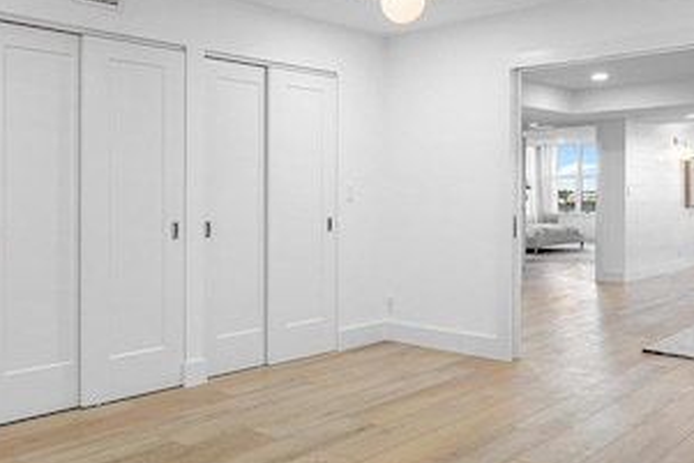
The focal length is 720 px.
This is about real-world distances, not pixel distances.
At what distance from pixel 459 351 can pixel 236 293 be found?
1.80 meters

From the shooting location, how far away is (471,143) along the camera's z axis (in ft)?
18.1

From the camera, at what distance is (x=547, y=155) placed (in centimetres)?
1707

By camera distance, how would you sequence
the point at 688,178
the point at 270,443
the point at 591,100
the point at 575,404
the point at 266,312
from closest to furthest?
the point at 270,443 → the point at 575,404 → the point at 266,312 → the point at 591,100 → the point at 688,178

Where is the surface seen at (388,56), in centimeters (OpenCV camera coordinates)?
(34, -147, 606)

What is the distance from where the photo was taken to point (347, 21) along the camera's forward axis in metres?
5.49

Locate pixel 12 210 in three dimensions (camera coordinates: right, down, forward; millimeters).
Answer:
(-1816, -113, 3823)

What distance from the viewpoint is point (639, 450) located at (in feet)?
11.6

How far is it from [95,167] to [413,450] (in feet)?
7.81

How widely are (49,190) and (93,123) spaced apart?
472mm

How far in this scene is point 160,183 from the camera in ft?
14.7

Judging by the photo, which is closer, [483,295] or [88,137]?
[88,137]

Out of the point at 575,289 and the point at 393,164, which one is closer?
the point at 393,164

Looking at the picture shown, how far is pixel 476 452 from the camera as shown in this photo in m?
3.45

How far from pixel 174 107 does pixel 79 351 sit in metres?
1.61

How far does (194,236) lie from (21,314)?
1.21 metres

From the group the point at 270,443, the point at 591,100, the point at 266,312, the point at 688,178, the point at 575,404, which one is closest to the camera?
the point at 270,443

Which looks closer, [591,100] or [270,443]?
[270,443]

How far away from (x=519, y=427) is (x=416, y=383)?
0.99 meters

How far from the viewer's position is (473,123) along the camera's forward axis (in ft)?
18.1

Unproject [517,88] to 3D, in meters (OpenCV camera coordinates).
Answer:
(1.25, -1.06, 5.41)

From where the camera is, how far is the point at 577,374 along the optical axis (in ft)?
16.5

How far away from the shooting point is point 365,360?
17.6 feet
